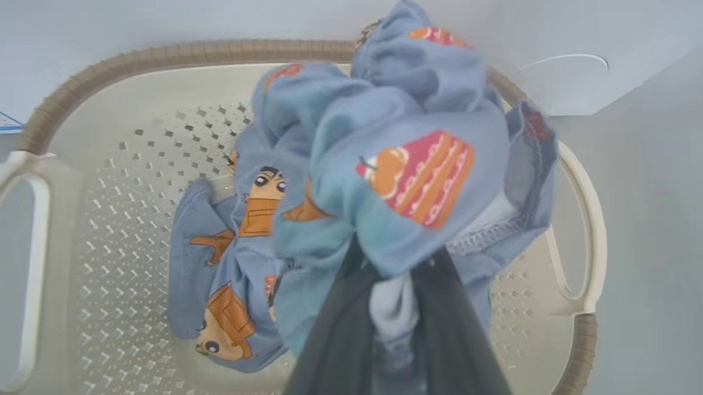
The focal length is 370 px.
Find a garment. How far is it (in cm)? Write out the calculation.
Location: (226, 267)
Endpoints: (221, 364), (243, 131)
Size in the image = sqrt((243 - 221)^2 + (364 - 131)^2) = 234 px
Real size ≈ 14.7 cm
Distance from the camera = focal length * real size / size in the image = 370 * 14.7 / 234 = 23.2 cm
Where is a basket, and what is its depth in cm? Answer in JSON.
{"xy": [130, 132], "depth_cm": 20.9}
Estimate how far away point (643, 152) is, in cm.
41.5
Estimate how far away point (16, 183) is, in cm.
15.9
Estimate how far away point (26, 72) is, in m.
0.194
